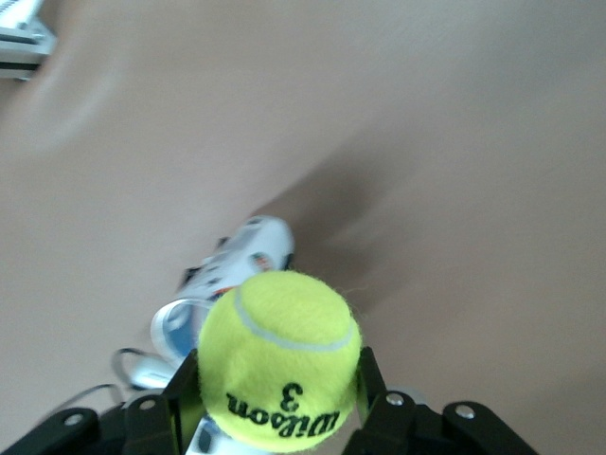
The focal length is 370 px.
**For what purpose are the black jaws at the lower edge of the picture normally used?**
They are normally used to grip and hold objects.

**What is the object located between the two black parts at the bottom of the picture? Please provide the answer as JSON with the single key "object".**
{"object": "tennis ball"}

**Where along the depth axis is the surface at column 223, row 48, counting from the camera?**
40.9cm from the camera.

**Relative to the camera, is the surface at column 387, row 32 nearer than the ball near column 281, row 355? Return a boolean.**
false

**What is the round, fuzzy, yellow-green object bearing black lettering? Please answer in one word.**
Ball

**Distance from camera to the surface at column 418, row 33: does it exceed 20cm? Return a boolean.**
true

